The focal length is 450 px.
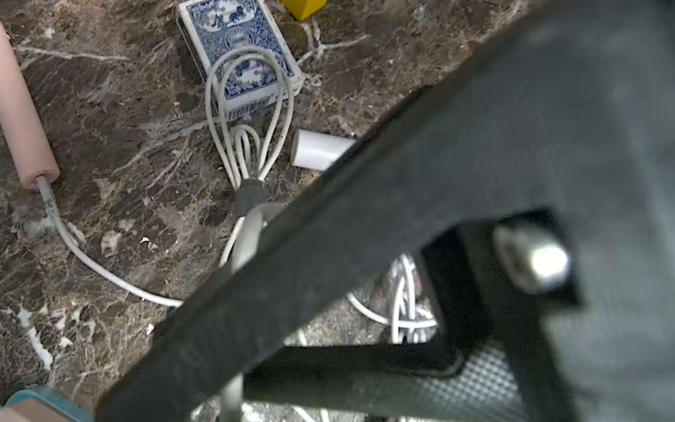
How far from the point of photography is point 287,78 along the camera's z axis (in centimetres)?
32.5

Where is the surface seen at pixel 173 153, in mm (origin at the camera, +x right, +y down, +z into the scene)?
(-118, -39, 304)

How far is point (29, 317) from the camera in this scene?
245 millimetres

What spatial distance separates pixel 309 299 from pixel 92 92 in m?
0.310

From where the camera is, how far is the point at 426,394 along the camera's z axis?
0.097m

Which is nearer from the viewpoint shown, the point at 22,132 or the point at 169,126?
the point at 22,132

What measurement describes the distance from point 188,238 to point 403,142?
0.265 meters

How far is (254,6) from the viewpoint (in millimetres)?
337

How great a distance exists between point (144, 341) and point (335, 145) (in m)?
0.177

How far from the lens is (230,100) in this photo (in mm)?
310

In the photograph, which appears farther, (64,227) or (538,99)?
(64,227)

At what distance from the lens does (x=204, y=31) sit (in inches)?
12.48

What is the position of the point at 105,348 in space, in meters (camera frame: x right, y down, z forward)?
(-0.142, 0.080, 0.256)

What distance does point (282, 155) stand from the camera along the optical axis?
331mm

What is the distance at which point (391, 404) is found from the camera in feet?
0.323

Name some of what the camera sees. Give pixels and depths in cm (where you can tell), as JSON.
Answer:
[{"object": "white charging cable", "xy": [93, 260]}, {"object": "pink electric toothbrush", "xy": [4, 73], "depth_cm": 25.9}]

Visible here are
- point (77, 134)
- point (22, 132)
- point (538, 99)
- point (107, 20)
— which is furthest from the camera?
point (107, 20)

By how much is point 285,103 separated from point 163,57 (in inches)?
3.90
